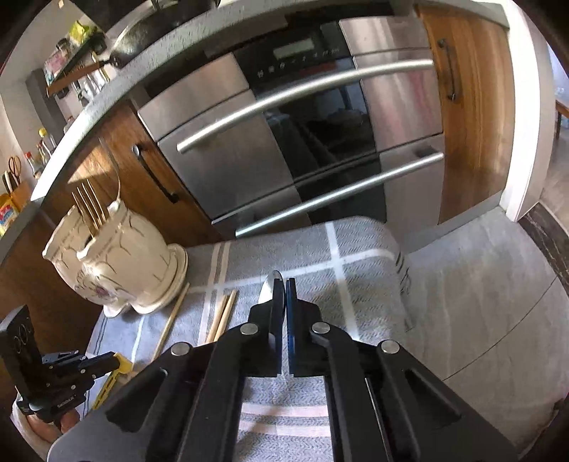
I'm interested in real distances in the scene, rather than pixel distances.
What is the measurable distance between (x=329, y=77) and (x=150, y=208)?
1.436ft

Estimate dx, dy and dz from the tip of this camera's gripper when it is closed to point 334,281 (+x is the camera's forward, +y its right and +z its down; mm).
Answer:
(36, 41, 2)

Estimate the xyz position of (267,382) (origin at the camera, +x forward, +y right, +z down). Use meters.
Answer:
(0.128, -0.010, 0.106)

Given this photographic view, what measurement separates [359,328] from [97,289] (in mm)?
273

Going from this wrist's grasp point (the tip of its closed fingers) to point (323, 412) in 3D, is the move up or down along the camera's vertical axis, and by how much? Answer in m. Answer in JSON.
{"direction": "down", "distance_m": 0.075}

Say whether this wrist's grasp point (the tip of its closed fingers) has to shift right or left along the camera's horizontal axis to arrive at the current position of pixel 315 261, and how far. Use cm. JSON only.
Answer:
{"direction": "right", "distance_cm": 2.8}

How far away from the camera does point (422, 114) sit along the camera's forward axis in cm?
34.7

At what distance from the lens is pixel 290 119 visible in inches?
13.76

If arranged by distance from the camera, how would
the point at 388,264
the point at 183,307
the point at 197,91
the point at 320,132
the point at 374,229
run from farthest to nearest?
the point at 320,132, the point at 197,91, the point at 183,307, the point at 374,229, the point at 388,264

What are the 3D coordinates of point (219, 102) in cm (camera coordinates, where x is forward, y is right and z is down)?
(31.4, -10.6, -22.1)

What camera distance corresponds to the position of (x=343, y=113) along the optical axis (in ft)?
1.148

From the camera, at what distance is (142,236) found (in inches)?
7.21

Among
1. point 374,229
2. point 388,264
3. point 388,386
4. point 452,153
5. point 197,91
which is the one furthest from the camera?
point 452,153

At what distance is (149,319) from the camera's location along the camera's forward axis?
21.7 cm

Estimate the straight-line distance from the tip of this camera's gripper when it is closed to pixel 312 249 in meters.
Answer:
0.077

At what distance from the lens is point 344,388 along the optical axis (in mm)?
46

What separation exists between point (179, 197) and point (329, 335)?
43.1cm

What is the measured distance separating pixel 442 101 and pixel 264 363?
559mm

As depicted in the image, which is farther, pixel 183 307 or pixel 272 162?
pixel 272 162

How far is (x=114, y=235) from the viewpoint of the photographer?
15.8 cm

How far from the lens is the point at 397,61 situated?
0.273 metres

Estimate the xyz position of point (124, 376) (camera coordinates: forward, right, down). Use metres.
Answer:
(0.165, -0.186, 0.169)

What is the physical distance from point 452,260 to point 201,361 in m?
0.815

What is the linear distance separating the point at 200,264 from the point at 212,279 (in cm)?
3.5

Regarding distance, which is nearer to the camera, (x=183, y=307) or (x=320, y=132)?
(x=183, y=307)

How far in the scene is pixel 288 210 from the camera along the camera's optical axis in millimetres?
425

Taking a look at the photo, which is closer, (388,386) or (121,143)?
(388,386)
